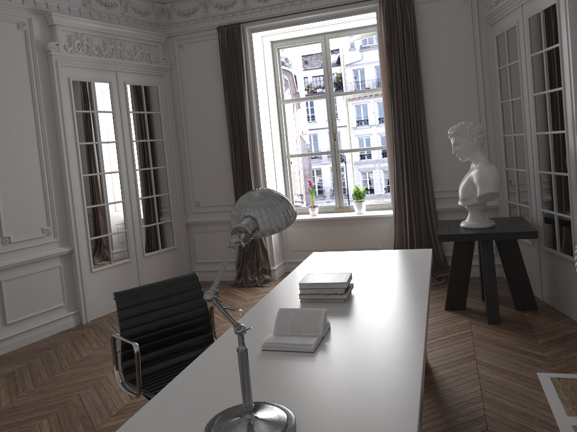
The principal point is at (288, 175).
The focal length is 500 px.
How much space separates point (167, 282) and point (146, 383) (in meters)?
0.53

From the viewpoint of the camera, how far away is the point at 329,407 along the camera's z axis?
155cm

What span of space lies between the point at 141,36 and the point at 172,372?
4.44m

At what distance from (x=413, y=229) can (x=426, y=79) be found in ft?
5.39

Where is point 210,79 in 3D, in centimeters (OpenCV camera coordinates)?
(-97, -120, 618)

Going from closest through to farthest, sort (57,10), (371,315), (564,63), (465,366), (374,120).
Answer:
(371,315)
(465,366)
(564,63)
(57,10)
(374,120)

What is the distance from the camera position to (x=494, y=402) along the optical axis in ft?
9.43

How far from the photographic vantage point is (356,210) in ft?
20.3

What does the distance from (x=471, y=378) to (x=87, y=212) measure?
3935 mm

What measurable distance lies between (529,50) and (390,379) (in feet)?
11.7

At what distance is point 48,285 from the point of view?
4836 millimetres

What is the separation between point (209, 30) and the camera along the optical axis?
613 cm

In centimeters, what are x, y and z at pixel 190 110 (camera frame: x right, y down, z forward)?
(-123, -82, 629)

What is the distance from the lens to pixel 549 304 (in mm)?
4350

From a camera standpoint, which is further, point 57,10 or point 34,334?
point 57,10

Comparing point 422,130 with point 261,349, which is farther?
point 422,130

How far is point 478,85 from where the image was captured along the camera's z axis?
5283mm

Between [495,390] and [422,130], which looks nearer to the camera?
[495,390]

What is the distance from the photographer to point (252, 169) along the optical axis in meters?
5.96

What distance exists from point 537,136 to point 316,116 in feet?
17.7

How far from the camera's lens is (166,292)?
2674 mm

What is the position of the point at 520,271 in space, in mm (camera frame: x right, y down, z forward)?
(1984, 826, 4262)

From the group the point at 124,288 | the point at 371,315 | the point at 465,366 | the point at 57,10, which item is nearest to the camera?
the point at 371,315
